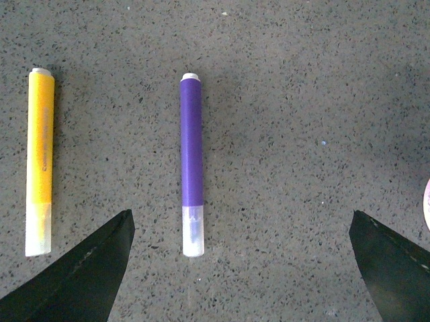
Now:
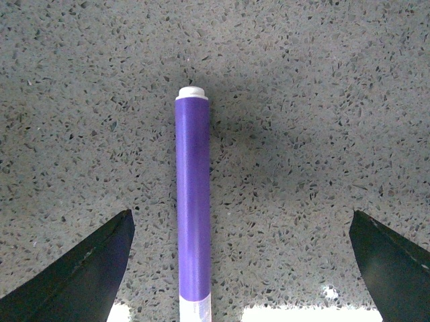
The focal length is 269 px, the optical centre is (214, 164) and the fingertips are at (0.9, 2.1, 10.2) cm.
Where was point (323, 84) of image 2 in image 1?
[274, 73]
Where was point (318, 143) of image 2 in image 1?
[272, 110]
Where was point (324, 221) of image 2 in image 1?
[279, 160]
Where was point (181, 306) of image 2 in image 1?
[184, 214]
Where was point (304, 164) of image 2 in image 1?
[264, 124]
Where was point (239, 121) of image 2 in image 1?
[220, 96]
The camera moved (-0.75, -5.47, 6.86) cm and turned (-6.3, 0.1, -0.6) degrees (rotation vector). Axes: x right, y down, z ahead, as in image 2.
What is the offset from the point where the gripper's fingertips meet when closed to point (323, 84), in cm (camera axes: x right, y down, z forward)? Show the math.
Match in image 1: (274, 73)
Lens distortion: small
Without the rotation = (274, 73) rotated by (6.3, -0.1, 0.6) degrees = (277, 39)
Disparity in x = 277 - 323 = -46 px
Pixels from centre = 277 - 214 = 63 px
Depth = (focal length · move right - pixels from centre · move ahead) / disparity = (269 · (-0.75) - 63 · 6.86) / (-46) = (-201.75 - 432.18) / (-46) = -633.93 / (-46) = 13.8 cm
Right of the camera = (x - centre x) · depth / focal length = (323 - 214) · 13.8 / 269 = 5.6 cm
Down from the camera = (y - centre y) · depth / focal length = (84 - 164) · 13.8 / 269 = -4.1 cm
Offset = (right, down, depth) - fingertips = (5.6, -4.1, 13.8) - (0.9, 2.1, 10.2) = (4.7, -6.2, 3.6) cm
If I closed now, would that point be between the fingertips? no
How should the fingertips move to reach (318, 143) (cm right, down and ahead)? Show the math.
Match in image 1: (272, 110)
Lens distortion: small
Without the rotation = (272, 110) rotated by (6.3, -0.1, 0.6) degrees = (274, 79)
Disparity in y = 79 - 143 = -64 px
Pixels from centre = 79 - 164 = -85 px
Depth = (focal length · move down - pixels from centre · move ahead) / disparity = (269 · (-5.47) - (-85) · 6.86) / (-64) = (-1471.43 - (-583.1)) / (-64) = -888.33 / (-64) = 13.9 cm
Right of the camera = (x - centre x) · depth / focal length = (318 - 214) · 13.9 / 269 = 5.4 cm
Down from the camera = (y - centre y) · depth / focal length = (143 - 164) · 13.9 / 269 = -1.1 cm
Offset = (right, down, depth) - fingertips = (5.4, -1.1, 13.9) - (0.9, 2.1, 10.2) = (4.5, -3.2, 3.7) cm
If I closed now, would that point be between the fingertips? no
